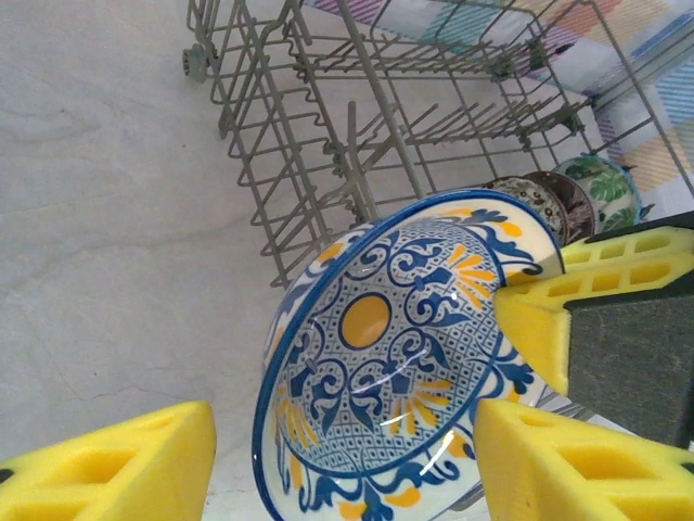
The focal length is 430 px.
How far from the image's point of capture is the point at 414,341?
180 millimetres

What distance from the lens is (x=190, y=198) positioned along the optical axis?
15.60 inches

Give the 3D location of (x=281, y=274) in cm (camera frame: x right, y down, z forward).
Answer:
(-5.5, 1.1, 39.5)

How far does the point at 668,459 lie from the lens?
2.52 inches

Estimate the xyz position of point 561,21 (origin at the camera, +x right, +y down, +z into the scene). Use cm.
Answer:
(34.1, -37.2, 65.2)

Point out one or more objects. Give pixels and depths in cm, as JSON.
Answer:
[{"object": "dish rack", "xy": [315, 130], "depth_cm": 48.0}]

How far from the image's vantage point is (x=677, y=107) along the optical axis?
2.381ft

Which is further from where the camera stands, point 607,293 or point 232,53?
point 232,53

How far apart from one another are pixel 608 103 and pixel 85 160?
2.923ft

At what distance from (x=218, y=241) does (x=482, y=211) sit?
1.009ft

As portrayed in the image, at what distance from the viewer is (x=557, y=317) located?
0.128 meters

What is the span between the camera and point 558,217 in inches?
17.10

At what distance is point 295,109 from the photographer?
0.481 m

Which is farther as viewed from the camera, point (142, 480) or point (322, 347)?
point (322, 347)

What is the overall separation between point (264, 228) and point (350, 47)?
0.301 m

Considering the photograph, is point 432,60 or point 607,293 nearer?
point 607,293

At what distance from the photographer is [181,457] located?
76 millimetres

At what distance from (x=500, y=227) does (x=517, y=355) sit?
62 mm
